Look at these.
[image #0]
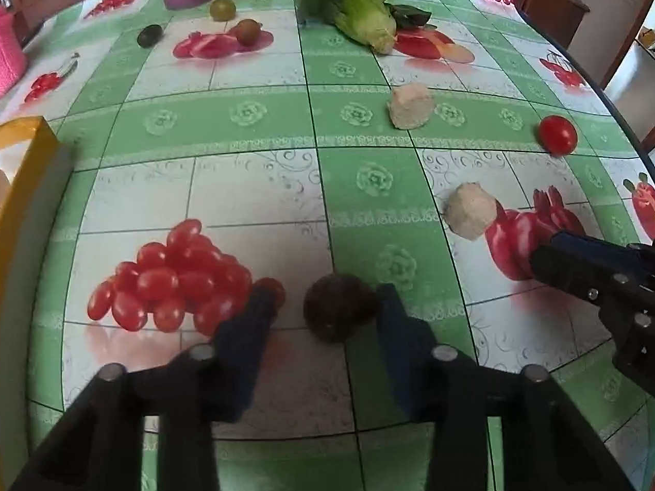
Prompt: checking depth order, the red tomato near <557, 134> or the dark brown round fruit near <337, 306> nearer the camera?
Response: The dark brown round fruit is closer.

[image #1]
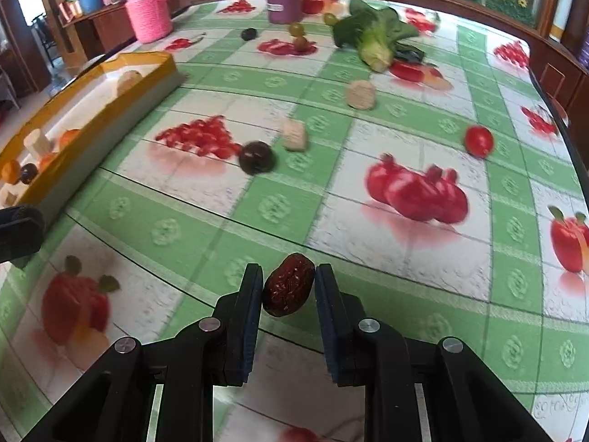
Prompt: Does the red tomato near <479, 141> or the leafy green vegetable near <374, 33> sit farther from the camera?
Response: The leafy green vegetable is further.

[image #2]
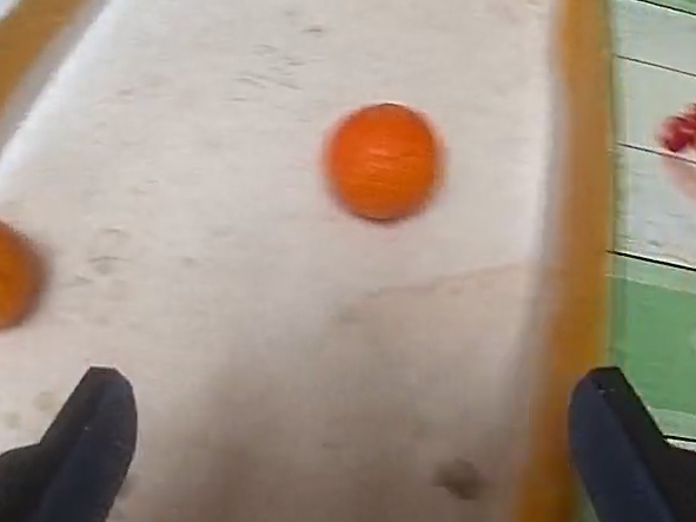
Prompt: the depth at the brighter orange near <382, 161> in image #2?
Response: It's 0.206 m away.

